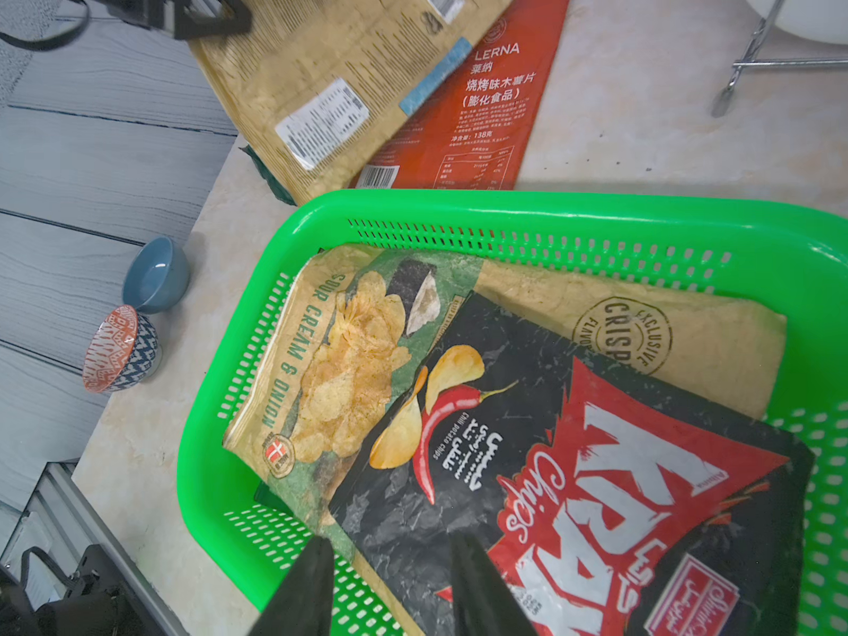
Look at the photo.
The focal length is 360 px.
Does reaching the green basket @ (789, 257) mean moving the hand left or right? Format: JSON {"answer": "right"}
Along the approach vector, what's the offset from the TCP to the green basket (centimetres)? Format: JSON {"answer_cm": 8.6}
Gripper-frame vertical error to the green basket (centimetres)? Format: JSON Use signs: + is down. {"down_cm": -5.0}
